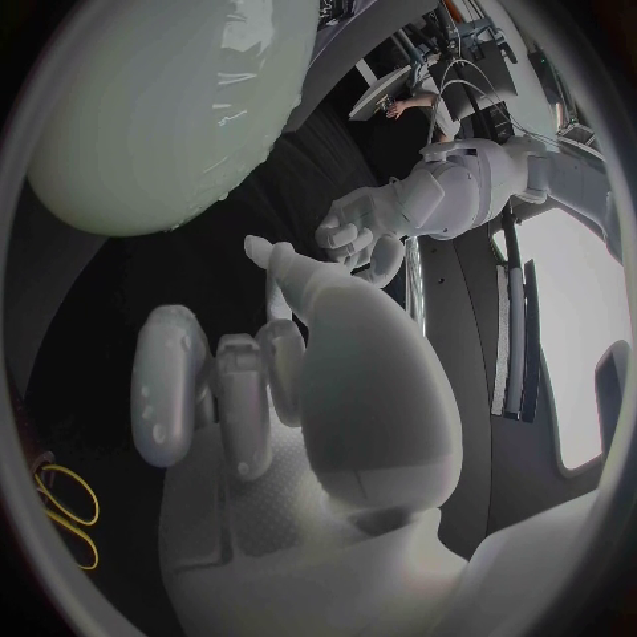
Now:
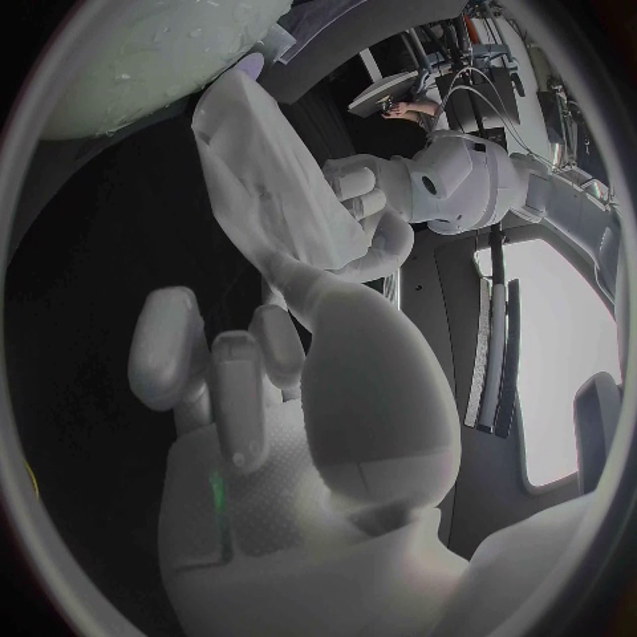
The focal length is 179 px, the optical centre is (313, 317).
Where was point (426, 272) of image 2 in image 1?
[447, 265]
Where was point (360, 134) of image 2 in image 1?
[365, 138]
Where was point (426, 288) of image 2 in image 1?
[449, 281]
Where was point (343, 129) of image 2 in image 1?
[347, 137]
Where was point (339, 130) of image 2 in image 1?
[344, 139]
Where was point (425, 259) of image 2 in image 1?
[444, 251]
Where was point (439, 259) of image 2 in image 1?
[459, 249]
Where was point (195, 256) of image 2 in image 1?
[226, 287]
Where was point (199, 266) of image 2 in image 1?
[230, 295]
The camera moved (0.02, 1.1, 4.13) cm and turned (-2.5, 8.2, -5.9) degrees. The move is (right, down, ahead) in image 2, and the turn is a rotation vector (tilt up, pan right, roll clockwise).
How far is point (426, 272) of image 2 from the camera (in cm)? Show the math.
Same point in image 1: (447, 265)
Lens distortion: too large to triangulate
Depth ~ 193.0 cm
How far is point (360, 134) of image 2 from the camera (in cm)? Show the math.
Same point in image 1: (365, 138)
Lens distortion: too large to triangulate
Depth ~ 185.4 cm
